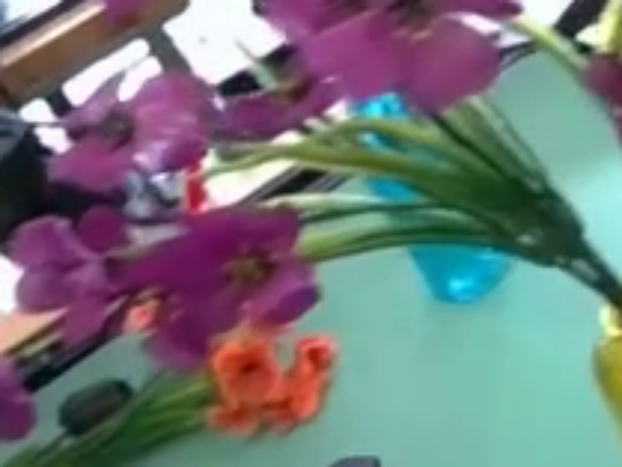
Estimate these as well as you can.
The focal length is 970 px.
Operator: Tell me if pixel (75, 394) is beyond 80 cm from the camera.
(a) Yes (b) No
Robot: (b) No
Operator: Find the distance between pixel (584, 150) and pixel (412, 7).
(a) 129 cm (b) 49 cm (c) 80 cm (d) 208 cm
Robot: (b) 49 cm
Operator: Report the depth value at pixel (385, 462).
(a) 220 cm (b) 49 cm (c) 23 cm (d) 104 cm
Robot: (b) 49 cm
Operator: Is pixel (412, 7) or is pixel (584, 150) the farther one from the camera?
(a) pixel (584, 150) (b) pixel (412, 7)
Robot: (a) pixel (584, 150)
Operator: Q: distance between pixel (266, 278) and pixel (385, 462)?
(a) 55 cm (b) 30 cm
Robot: (b) 30 cm
